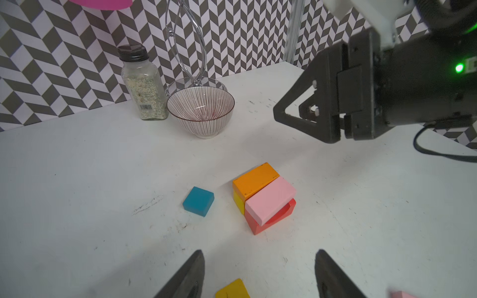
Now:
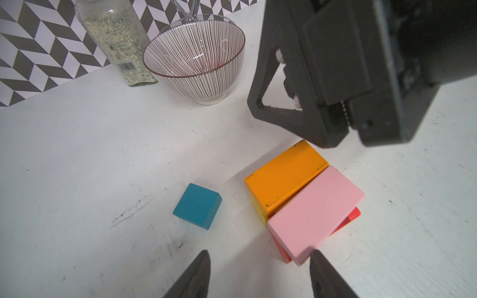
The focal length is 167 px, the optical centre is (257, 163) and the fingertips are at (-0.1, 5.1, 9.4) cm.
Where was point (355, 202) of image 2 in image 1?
[291, 193]
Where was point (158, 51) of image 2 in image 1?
[174, 100]
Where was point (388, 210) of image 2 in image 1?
[315, 207]
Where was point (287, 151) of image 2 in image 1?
[257, 167]
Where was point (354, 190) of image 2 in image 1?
[291, 187]
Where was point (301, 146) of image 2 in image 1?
[266, 166]
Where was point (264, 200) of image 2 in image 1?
[243, 191]
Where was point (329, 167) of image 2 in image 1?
[279, 177]
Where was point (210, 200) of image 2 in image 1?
[207, 196]
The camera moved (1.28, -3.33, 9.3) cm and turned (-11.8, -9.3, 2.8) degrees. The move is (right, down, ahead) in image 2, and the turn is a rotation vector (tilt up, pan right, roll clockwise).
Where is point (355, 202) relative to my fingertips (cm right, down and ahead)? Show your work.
Match in image 1: (291, 193)
Lens distortion: small
Corrected for the turn = (291, 193) rotated by (11.8, 9.3, -2.8) degrees = (320, 156)
Disparity in y = 156 - 202 = -46 px
Pixels from centre = 156 - 163 = -7 px
Depth = (focal length · move down - pixels from centre · move ahead) / disparity = (167 · (-3.33) - (-7) · 9.3) / (-46) = (-556.11 - (-65.1)) / (-46) = -491.01 / (-46) = 10.7 cm
Right of the camera ≈ 6.2 cm
Down from the camera ≈ 2.3 cm
Offset = (right, down, depth) - fingertips = (6.2, 2.3, 10.7) - (-0.1, 5.1, 9.4) = (6.3, -2.8, 1.3) cm
Between the fingers? no
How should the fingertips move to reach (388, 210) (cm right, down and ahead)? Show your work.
Match in image 1: (315, 207)
Lens distortion: small
Corrected for the turn = (315, 207) rotated by (11.8, 9.3, -2.8) degrees = (346, 170)
Disparity in x = 346 - 388 = -42 px
Pixels from centre = 346 - 257 = 89 px
Depth = (focal length · move right - pixels from centre · move ahead) / disparity = (167 · 1.28 - 89 · 9.3) / (-42) = (213.76 - 827.7) / (-42) = -613.94 / (-42) = 14.6 cm
Right of the camera ≈ 11.3 cm
Down from the camera ≈ 3.8 cm
Offset = (right, down, depth) - fingertips = (11.3, 3.8, 14.6) - (-0.1, 5.1, 9.4) = (11.4, -1.3, 5.2) cm
Between the fingers? no
